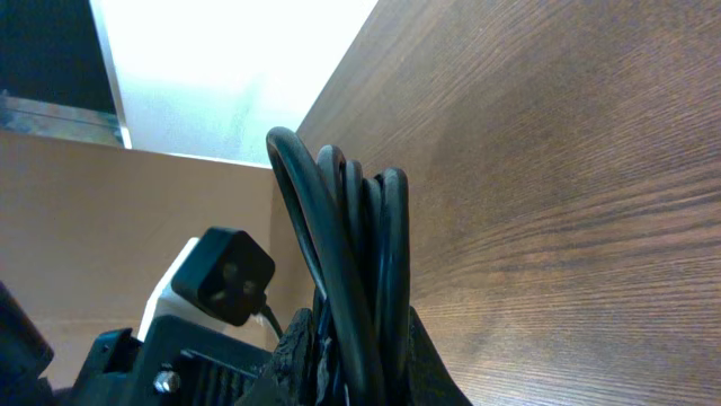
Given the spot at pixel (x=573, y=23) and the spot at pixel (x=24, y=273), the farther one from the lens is the spot at pixel (x=24, y=273).
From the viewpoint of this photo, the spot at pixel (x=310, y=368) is 6.4 cm away.
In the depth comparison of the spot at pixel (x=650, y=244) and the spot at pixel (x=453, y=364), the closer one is the spot at pixel (x=650, y=244).
